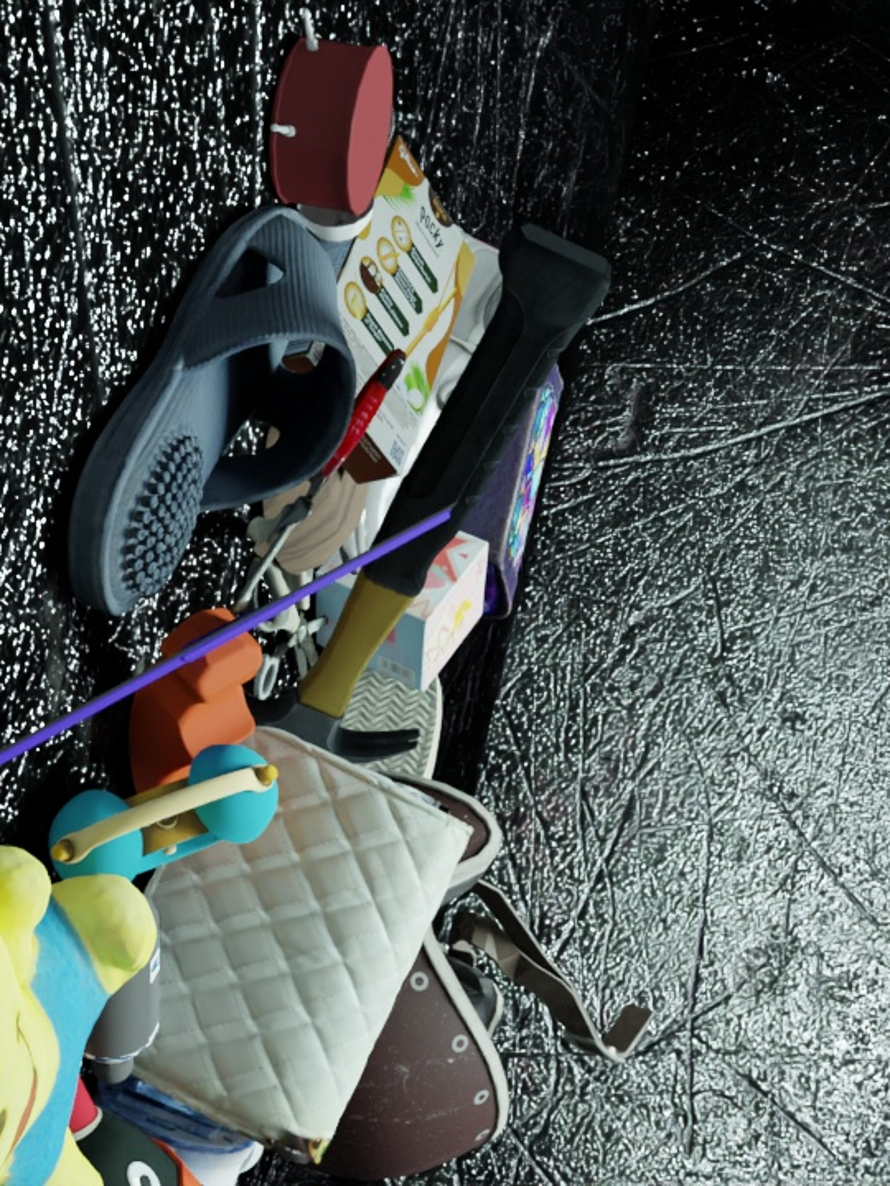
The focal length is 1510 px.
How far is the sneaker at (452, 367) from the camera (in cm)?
104.2
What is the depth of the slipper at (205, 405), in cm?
68.0
